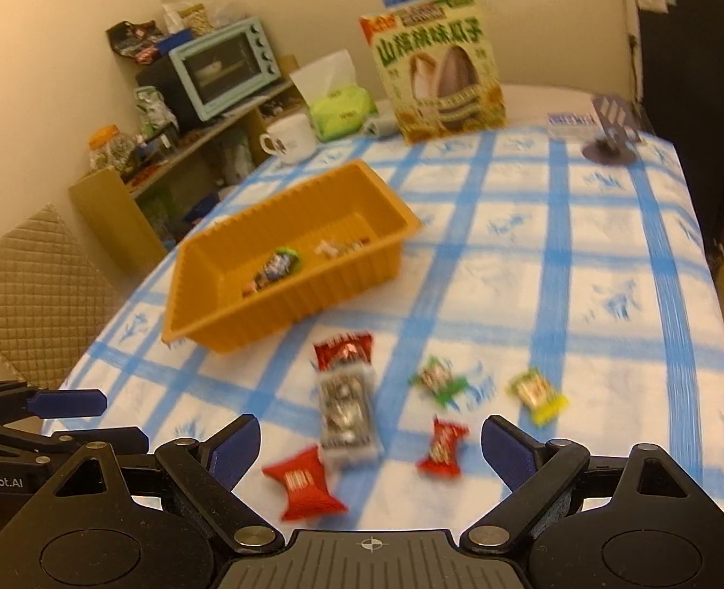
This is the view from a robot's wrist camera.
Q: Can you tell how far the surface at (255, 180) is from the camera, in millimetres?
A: The depth is 773mm.
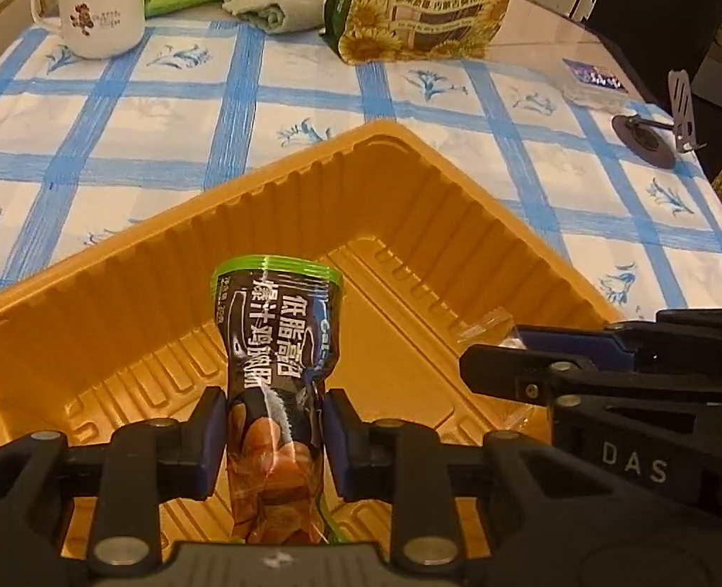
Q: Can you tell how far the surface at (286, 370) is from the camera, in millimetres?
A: The depth is 147mm.
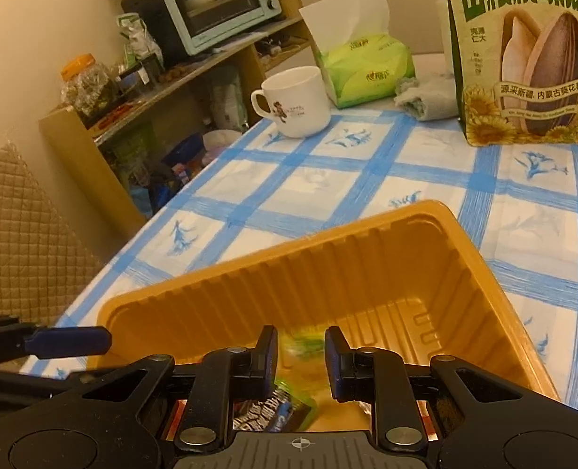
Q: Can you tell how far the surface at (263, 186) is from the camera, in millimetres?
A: The depth is 420mm.
